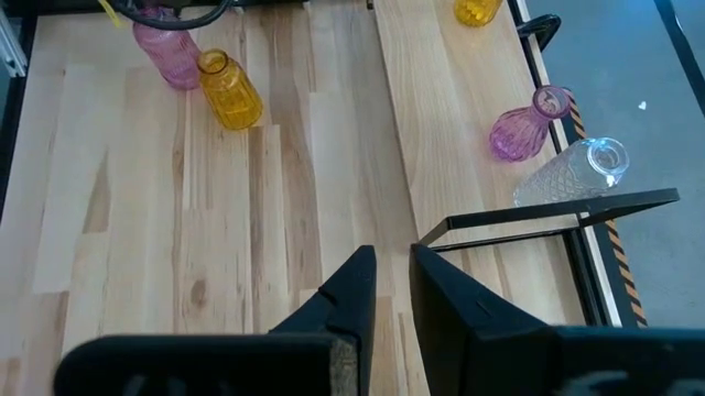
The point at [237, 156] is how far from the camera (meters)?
About 0.489 m.
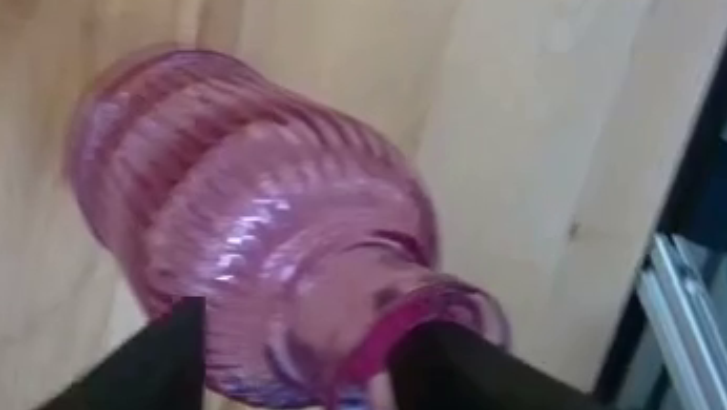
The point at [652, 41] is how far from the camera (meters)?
About 0.292 m.
